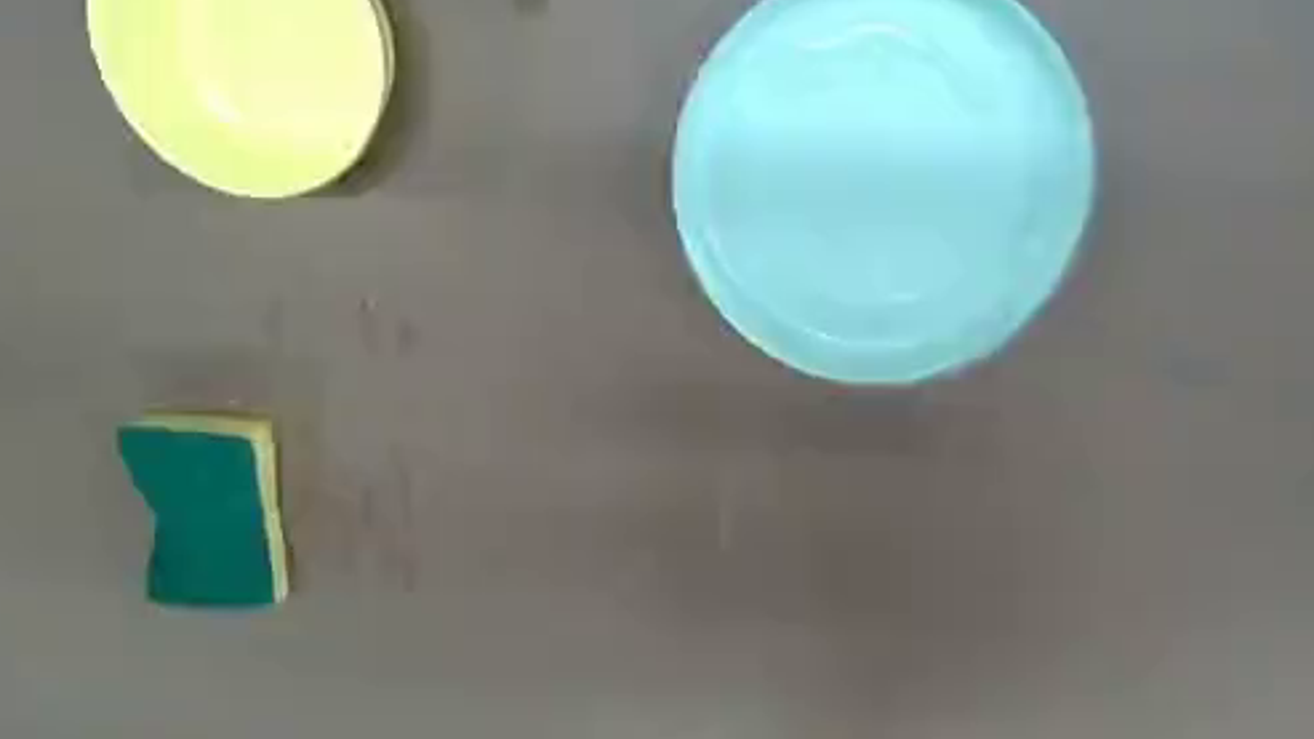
Does the sponge located at [203, 470] measure wider than 30mm across?

yes

Do you think the small yellow dish located at [238, 36] or the sponge located at [203, 470] is closer to the camera?

Pretty sure it's the small yellow dish.

How much distance lies between the sponge located at [203, 470] and the pale mint IKEA plate located at [883, 145], point to point (millimetres)?

I'd say 370mm.

